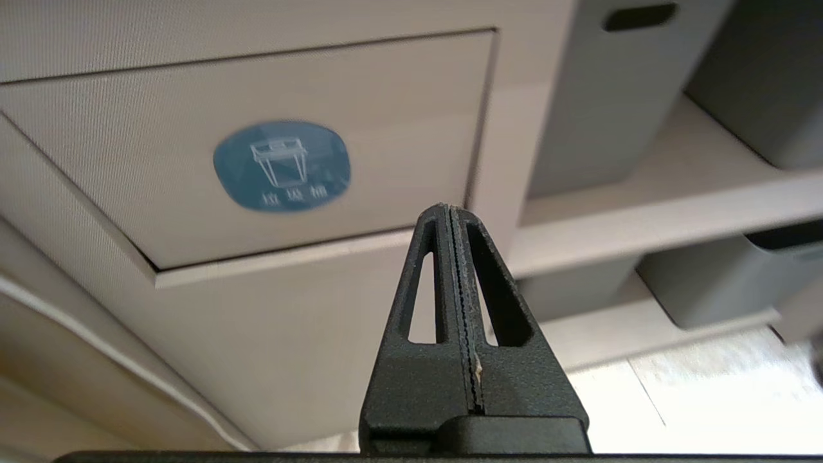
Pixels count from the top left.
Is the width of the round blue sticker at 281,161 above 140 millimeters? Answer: no
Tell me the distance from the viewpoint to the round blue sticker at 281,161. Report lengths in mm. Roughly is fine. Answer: Seen from the camera, the round blue sticker at 281,161 lies at a depth of 319 millimeters.
